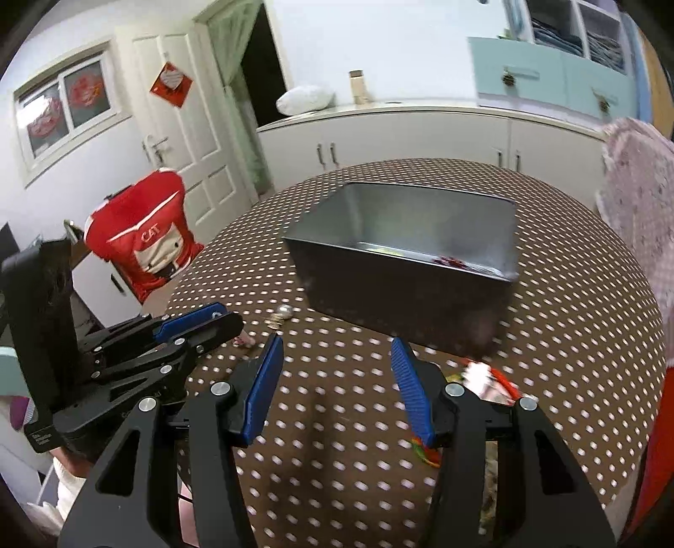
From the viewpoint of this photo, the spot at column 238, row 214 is 214.6 cm away.
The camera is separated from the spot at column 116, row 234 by 67.8 cm.
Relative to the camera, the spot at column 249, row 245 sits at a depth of 30.4 cm.
